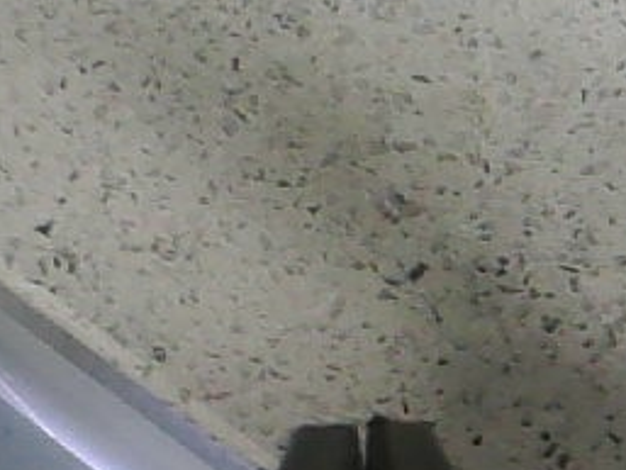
depth diff pixel <505, 10> - pixel <200, 427> - 0.034 m
pixel <410, 149> camera distance - 0.217 m
pixel <8, 23> depth (from camera) - 0.230 m
direct distance pixel <200, 427>–pixel <305, 390> - 0.018 m
